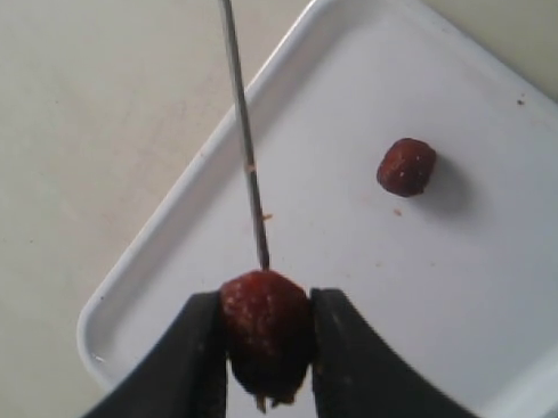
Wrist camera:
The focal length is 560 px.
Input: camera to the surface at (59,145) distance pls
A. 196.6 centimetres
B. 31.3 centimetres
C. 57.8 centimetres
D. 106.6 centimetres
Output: B
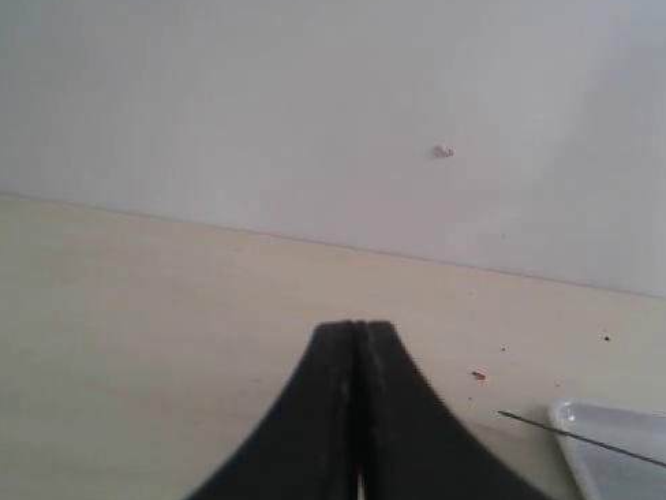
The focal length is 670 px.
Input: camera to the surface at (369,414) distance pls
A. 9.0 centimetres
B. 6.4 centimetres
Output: A
